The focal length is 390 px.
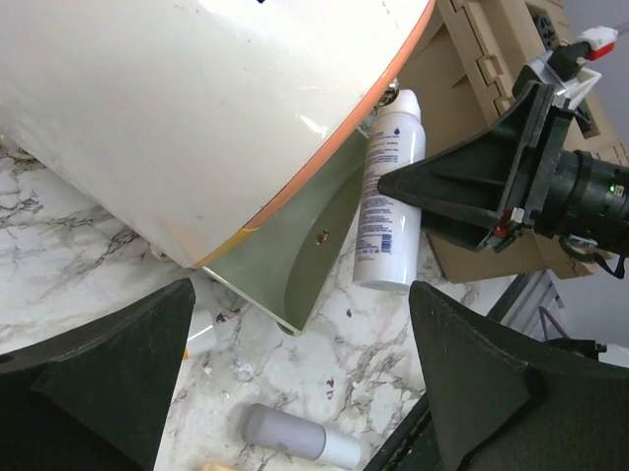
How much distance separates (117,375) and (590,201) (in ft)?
0.893

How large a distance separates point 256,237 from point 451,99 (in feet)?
0.982

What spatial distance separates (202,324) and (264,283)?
0.216ft

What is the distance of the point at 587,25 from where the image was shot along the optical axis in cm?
58.1

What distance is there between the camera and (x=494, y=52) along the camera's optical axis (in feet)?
1.369

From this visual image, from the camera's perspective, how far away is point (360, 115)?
0.167 metres

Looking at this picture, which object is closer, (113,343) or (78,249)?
(113,343)

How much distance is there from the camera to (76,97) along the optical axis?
16.0cm

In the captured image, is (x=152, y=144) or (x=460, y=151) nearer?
(x=152, y=144)

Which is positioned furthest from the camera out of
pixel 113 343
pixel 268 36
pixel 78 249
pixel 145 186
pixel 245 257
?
pixel 245 257

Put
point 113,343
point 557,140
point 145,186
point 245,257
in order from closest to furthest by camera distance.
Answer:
point 113,343 < point 145,186 < point 557,140 < point 245,257

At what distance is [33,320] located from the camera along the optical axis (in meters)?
0.267

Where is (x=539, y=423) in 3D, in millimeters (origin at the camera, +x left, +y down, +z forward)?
(-37, 31, 63)

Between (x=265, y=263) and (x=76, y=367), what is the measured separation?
299 millimetres

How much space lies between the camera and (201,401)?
1.042 ft

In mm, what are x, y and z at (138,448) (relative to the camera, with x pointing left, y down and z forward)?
(48, 58, 103)

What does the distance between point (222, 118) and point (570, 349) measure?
49.5 centimetres

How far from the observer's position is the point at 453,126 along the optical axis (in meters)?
0.484

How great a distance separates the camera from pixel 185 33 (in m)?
0.144

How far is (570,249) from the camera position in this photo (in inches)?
10.43

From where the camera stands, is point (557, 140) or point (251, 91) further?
point (557, 140)

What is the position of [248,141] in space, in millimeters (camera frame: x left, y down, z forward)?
(27, -39, 161)

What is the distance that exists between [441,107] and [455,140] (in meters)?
0.047
